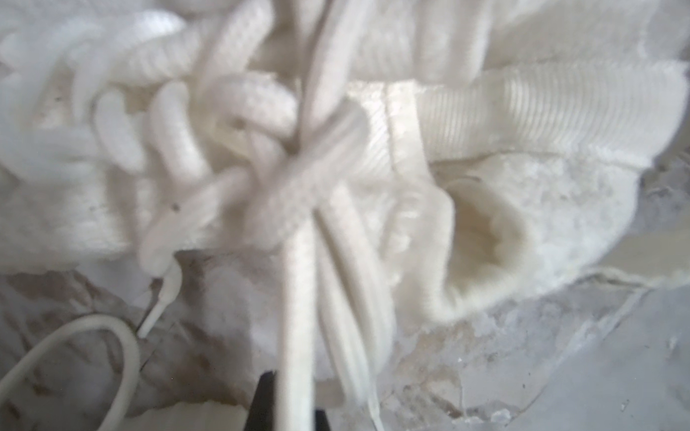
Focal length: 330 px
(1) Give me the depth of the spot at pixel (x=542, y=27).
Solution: Maybe 6 centimeters.
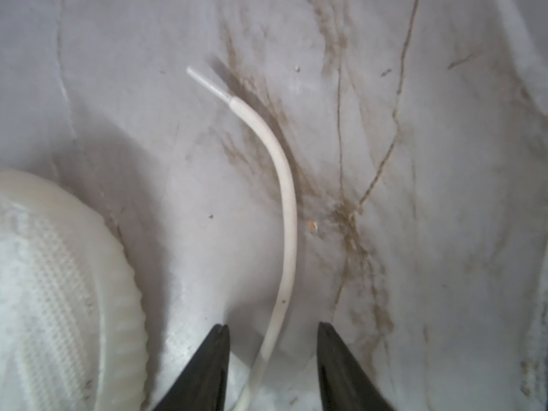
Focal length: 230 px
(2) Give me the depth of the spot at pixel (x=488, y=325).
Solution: Maybe 10 centimeters.
